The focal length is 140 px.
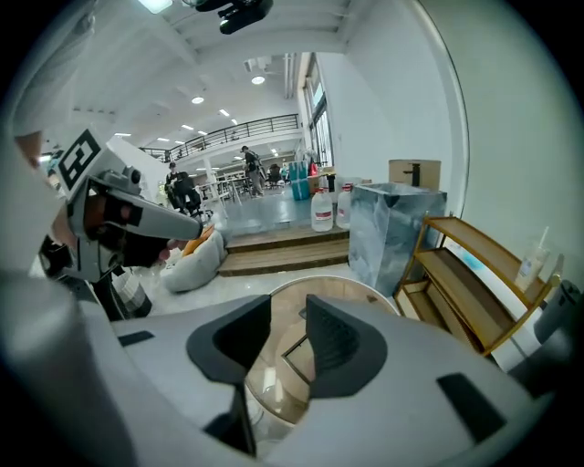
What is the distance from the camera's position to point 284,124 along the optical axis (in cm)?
536.7

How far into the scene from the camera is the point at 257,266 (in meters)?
1.396

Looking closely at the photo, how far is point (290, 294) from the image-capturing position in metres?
0.636

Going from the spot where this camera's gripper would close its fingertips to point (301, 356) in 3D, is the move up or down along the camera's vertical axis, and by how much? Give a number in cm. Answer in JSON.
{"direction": "down", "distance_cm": 34.1}

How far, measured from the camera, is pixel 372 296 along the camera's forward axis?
0.520 metres

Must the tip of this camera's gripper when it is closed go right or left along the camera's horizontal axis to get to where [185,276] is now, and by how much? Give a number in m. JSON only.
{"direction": "left", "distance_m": 1.017}

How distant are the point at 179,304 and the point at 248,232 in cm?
126.5

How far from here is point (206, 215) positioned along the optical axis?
2981mm

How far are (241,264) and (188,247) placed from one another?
0.587 m

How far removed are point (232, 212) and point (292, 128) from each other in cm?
512.7

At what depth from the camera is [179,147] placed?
5.544m

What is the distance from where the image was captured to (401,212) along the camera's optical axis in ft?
2.022

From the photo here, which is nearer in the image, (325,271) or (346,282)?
(346,282)

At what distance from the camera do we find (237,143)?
18.604 ft

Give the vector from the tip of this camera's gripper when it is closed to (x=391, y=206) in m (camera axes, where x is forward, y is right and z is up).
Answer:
(0.503, 0.530, 0.178)

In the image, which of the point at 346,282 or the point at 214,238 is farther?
the point at 214,238

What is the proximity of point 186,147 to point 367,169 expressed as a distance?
27.573 ft

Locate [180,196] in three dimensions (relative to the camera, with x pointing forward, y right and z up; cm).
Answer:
(247.7, -239.7, 74.8)

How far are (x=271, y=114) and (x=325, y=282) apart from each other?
7.211 meters

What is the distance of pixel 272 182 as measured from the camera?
236.90 inches

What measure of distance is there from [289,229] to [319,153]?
12.943 feet

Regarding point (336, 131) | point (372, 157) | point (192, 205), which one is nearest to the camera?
point (372, 157)

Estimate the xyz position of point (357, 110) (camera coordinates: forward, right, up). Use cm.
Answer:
(134.9, 87.2, 157.1)

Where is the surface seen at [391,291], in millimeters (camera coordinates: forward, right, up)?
(860, 764, -461)

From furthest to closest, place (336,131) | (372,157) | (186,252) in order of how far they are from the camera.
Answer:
(336,131) > (372,157) > (186,252)

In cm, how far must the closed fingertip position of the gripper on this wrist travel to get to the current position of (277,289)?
57.9

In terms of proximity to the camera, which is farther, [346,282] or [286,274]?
[286,274]
